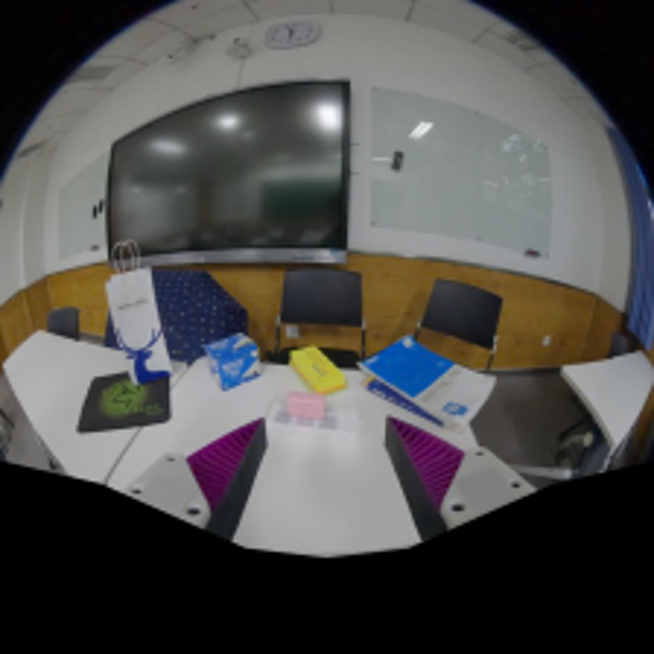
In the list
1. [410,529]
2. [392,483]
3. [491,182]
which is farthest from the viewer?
[491,182]

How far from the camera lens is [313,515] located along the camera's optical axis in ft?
1.17

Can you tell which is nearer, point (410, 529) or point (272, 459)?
point (410, 529)

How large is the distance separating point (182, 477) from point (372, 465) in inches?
18.32

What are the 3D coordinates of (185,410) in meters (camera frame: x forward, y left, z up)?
(0.581, 0.380, -0.225)

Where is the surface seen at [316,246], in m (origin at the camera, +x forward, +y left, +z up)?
(1.550, 0.067, 0.498)

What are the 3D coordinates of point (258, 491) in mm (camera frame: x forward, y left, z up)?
(394, 130, -313)

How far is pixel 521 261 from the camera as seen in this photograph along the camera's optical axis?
1.58m

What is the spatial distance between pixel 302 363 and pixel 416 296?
4.352 ft

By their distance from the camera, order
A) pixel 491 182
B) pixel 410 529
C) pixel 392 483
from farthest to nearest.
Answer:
pixel 491 182 > pixel 392 483 > pixel 410 529

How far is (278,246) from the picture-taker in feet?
5.08

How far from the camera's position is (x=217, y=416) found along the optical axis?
0.58 metres

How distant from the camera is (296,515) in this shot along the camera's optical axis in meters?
0.35

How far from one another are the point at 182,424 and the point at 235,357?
23.9cm

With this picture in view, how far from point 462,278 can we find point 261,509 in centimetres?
187.6

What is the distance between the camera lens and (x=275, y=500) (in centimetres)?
38.1

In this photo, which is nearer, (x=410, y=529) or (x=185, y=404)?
(x=410, y=529)

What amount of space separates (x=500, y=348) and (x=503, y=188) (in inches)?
55.04

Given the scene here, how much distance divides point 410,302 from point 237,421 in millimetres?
1552

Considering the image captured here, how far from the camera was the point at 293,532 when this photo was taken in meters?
0.32

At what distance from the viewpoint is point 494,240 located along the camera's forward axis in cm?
153.2

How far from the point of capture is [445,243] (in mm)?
1610
